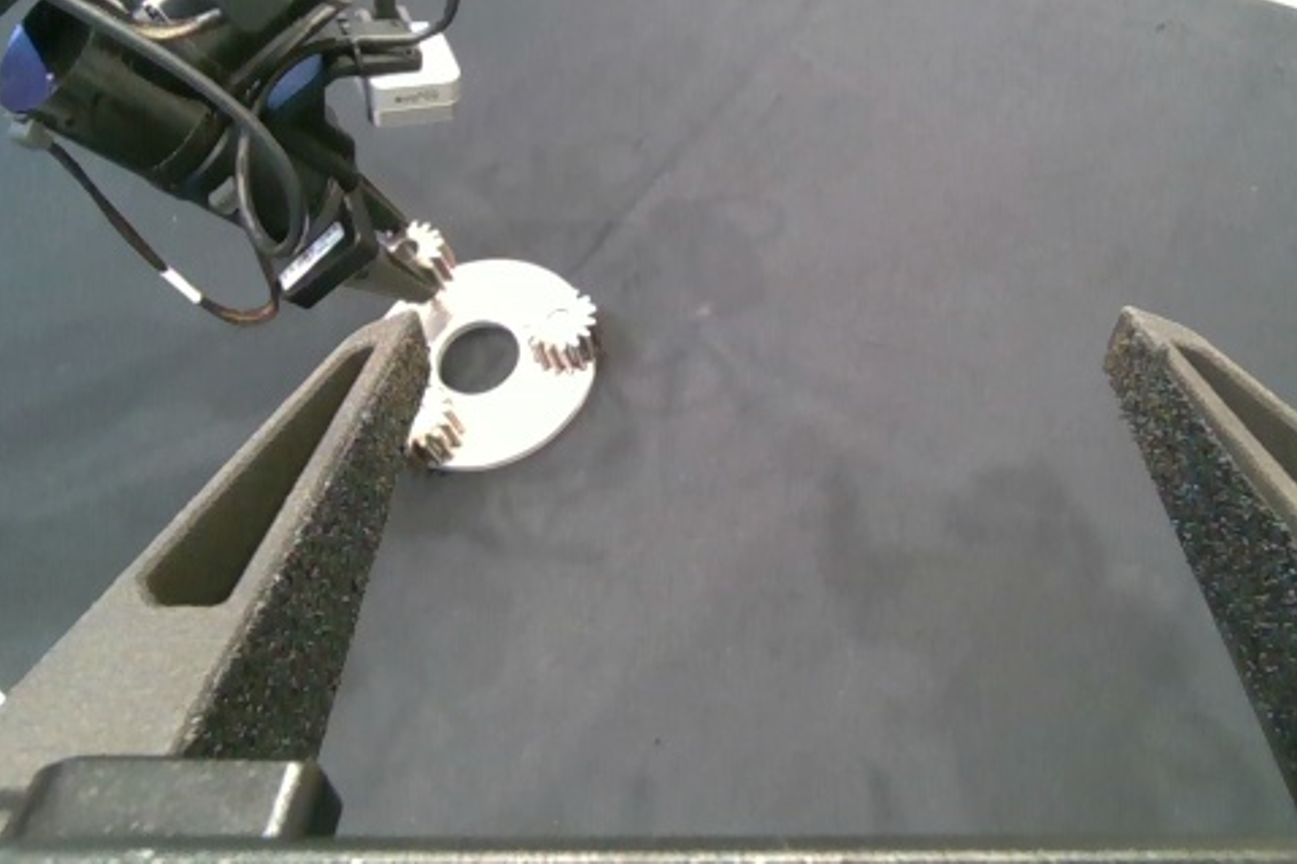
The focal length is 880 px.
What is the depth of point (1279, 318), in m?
0.488
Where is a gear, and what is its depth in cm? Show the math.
Position in the image: (561, 337)
Edge pixels: (560, 306), (566, 371)
Size in pixels = √((566 − 560)² + (371 − 306)²) = 65 px
True size ≈ 3.7 cm
Distance from the camera = focal length × true size / size in pixels = 880 × 3.7 / 65 = 50.1 cm
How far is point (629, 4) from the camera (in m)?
0.665
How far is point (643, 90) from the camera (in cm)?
61.9
